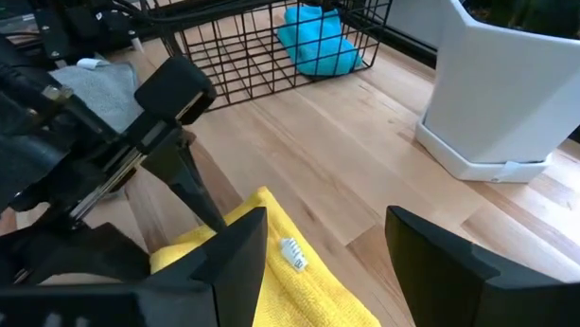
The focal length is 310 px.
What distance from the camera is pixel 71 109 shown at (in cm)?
18.1

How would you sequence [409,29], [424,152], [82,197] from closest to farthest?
[82,197]
[424,152]
[409,29]

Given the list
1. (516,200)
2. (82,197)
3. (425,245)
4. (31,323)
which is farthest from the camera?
(516,200)

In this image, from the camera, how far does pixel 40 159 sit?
0.16 metres

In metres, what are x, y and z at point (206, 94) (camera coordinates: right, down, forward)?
(-0.057, -0.048, 0.215)

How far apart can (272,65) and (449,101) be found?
227 mm

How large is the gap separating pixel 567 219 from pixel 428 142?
0.433 ft

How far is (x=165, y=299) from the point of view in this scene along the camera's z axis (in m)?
0.04

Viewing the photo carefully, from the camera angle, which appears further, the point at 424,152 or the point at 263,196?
the point at 424,152

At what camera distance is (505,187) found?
0.917 feet

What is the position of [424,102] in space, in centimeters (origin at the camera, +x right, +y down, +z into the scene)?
(16.5, -7.4, 37.2)

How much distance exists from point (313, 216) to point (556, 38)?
0.21 m

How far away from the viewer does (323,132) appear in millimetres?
344

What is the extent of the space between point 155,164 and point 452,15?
0.811 feet

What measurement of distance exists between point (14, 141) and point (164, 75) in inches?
3.31

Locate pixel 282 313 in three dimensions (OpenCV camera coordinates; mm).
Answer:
(-5, 105, 215)

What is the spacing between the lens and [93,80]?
39.0 cm

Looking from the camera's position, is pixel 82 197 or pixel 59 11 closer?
pixel 82 197

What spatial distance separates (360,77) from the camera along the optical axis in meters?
0.41

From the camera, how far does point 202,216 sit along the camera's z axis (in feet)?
0.73

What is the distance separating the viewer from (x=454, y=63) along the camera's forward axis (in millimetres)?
238

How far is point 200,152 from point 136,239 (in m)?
0.11

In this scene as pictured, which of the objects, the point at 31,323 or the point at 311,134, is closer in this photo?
the point at 31,323
